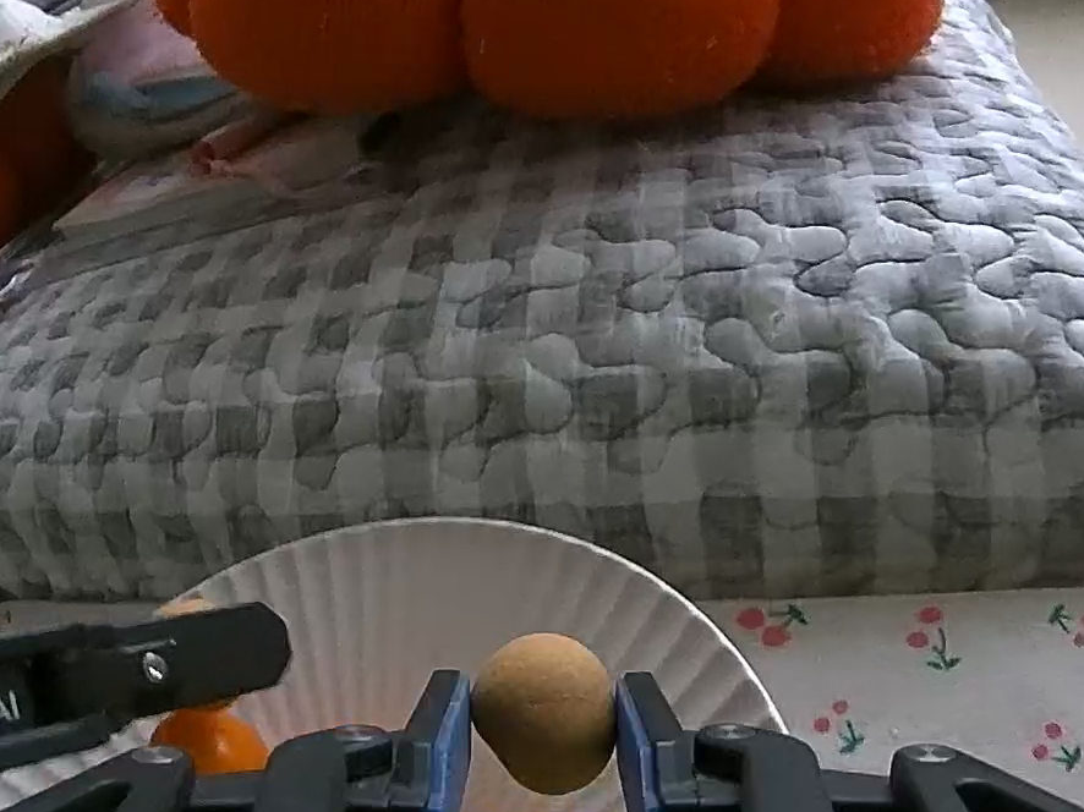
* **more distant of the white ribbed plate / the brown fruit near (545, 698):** The white ribbed plate
